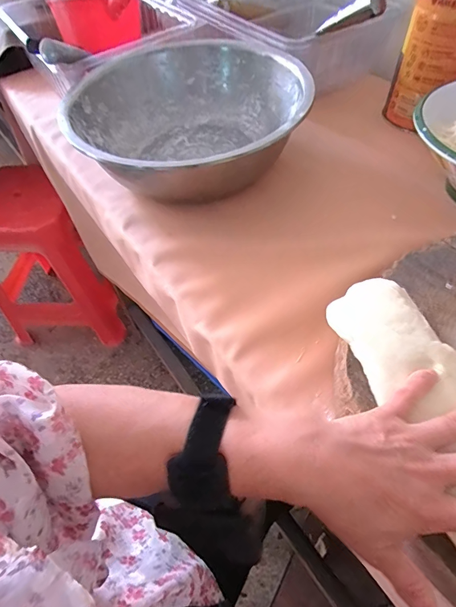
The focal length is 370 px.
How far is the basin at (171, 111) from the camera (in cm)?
55.1
